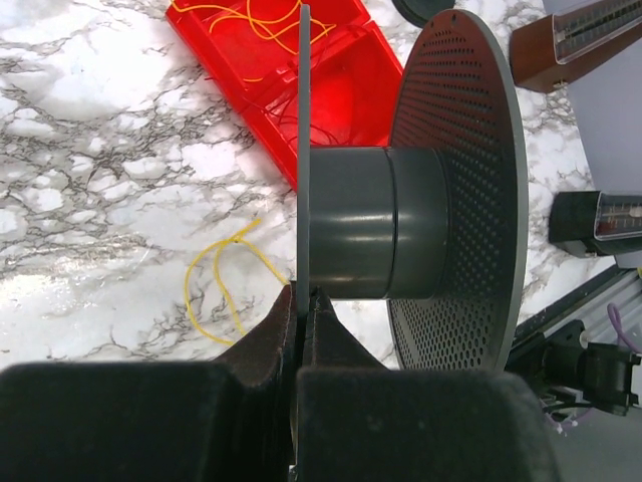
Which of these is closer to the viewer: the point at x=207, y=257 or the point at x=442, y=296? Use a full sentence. In the comparison between the point at x=207, y=257 and the point at x=442, y=296, the closer to the camera is the point at x=442, y=296.
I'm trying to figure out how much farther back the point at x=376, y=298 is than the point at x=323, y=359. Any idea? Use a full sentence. The depth of the point at x=376, y=298 exceeds that of the point at x=323, y=359 by 105 mm.
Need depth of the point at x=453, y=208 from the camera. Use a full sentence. The z-distance from the camera to the point at x=453, y=208 is 158 mm.
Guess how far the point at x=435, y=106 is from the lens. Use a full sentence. Seen from the camera, the point at x=435, y=106 lies at a depth of 177 mm.
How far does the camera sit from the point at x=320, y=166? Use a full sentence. The point at x=320, y=166 lies at roughly 171 mm from the camera.
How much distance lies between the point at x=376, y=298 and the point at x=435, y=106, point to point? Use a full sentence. The vector from the point at x=376, y=298 to the point at x=435, y=106 has a length of 92 mm.
